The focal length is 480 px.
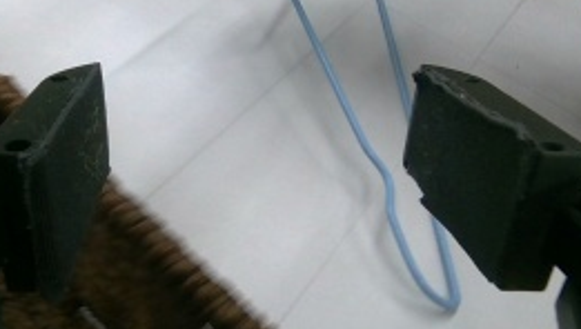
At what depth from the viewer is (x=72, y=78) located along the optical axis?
0.315 ft

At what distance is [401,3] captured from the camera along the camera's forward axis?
0.39 meters

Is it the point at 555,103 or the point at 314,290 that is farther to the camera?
the point at 555,103

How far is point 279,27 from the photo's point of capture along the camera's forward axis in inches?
13.57

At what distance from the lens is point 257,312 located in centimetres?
23.1

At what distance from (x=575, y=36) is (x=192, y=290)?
0.41m

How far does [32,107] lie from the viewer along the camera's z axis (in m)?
0.08

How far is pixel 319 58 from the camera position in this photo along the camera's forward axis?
335 mm

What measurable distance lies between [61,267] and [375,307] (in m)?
0.19

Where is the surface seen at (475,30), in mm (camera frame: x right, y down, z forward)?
(141, -105, 390)

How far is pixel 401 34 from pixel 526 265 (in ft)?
0.99

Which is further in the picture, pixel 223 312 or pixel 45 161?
pixel 223 312

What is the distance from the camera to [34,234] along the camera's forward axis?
7.5cm

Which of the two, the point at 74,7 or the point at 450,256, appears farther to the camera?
the point at 74,7

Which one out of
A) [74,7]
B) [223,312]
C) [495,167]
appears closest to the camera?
[495,167]

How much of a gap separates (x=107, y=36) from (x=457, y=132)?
26.8 centimetres

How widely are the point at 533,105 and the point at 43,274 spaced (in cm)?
35.1

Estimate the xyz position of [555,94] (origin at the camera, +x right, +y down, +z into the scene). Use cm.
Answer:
(18.6, -5.0, 36.7)

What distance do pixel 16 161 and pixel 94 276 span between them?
107 millimetres

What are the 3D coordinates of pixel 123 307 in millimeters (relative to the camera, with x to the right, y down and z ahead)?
(-58, 50, 164)

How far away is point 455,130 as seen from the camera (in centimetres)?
10.1

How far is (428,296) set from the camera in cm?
25.7

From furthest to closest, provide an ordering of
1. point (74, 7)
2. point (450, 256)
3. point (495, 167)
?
point (74, 7) > point (450, 256) > point (495, 167)
